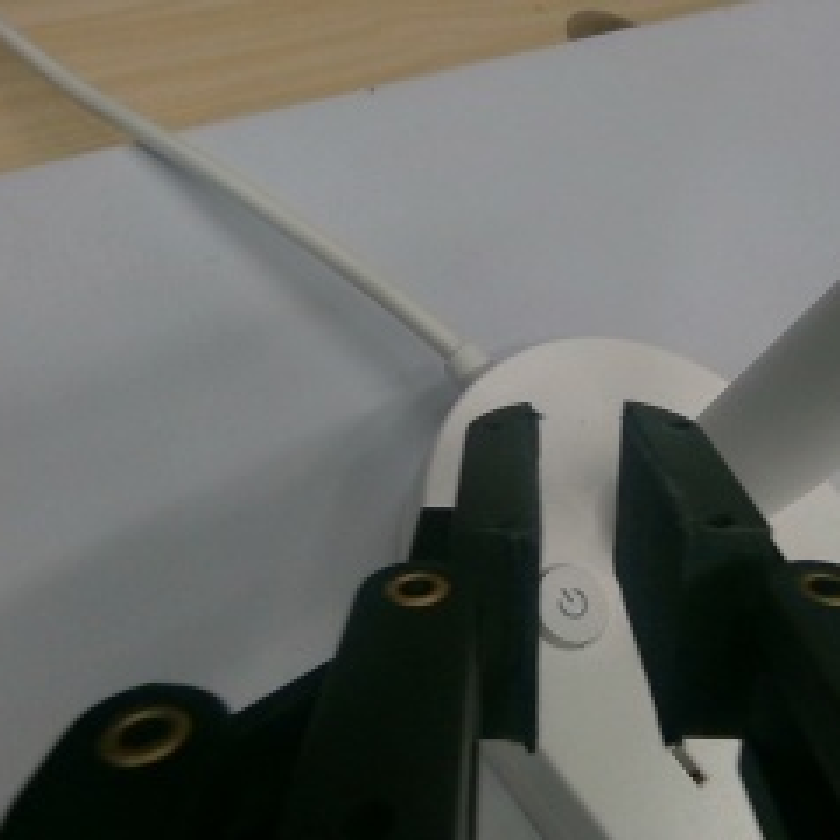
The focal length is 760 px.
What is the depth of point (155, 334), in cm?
18.1
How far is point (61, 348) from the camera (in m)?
0.172
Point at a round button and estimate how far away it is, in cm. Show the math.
Pixel: (572, 603)
Edges: (574, 568), (574, 645)
Size in the image = 645 - 568 = 77 px
Real size ≈ 1.5 cm
Distance from the camera = focal length × real size / size in the image = 760 × 1.5 / 77 = 14.8 cm
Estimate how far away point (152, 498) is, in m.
0.162
